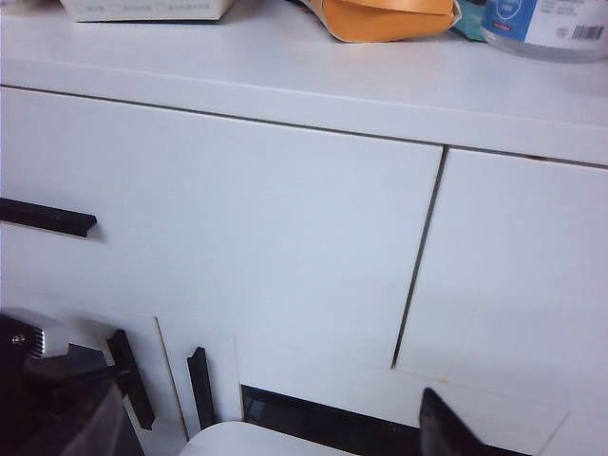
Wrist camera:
Is the orange bag near x=389, y=17 on the gripper's line, within 4.5 centimetres?
no
How far past the fingertips, in the pointing direction, is the orange bag near x=389, y=17, in cm? A rough figure will do. Spell it out.
twenty-five centimetres
distance camera the drawer handle near x=47, y=217
I need it in cm. A rough figure will do. Spell it out.
thirty centimetres
